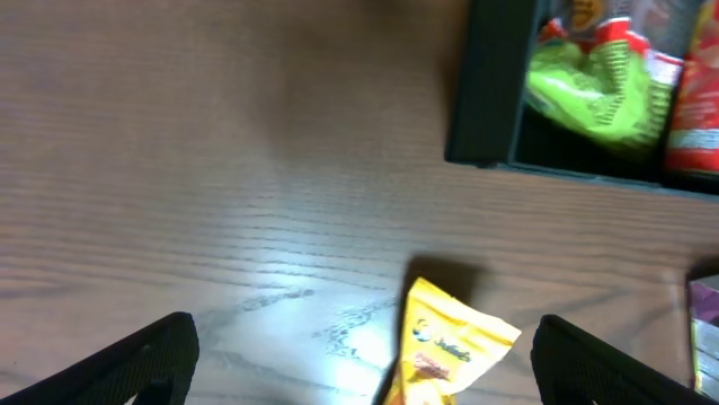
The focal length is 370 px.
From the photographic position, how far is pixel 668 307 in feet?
0.863

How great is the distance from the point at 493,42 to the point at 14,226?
0.297 metres

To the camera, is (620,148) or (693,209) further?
(693,209)

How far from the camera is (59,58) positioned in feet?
0.693

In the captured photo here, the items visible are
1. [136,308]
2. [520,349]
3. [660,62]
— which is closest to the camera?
[660,62]

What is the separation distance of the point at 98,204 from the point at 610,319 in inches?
13.93

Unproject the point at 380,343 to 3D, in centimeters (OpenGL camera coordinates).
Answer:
(1.4, -9.7, -25.0)

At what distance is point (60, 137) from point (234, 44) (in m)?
0.117

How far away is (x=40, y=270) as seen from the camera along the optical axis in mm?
226

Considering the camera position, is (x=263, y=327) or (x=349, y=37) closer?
(x=349, y=37)

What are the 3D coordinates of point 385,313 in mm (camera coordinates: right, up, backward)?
(18, -75, -247)

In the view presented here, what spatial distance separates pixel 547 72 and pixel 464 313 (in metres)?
0.137

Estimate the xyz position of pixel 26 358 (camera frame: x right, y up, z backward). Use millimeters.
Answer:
(-212, -99, -233)

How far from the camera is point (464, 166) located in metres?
0.237

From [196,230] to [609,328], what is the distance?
11.63 inches

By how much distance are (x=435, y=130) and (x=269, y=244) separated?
0.421ft

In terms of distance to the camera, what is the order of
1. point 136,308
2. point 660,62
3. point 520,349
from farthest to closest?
point 520,349, point 136,308, point 660,62

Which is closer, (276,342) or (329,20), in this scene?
(329,20)

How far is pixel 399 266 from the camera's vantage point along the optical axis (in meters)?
0.243

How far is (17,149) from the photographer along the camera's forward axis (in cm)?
21.6

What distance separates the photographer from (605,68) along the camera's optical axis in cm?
18.3

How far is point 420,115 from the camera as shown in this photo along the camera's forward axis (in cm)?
23.1

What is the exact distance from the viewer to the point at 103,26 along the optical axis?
21.0 cm
